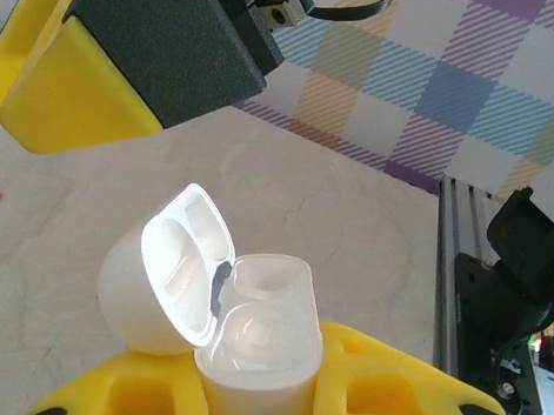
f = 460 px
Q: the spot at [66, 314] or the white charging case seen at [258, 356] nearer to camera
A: The white charging case seen at [258, 356]
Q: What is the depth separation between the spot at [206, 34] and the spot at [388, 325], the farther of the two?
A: Approximately 0.334 meters
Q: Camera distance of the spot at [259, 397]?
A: Approximately 0.068 meters
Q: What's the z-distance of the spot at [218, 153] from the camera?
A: Approximately 0.597 meters
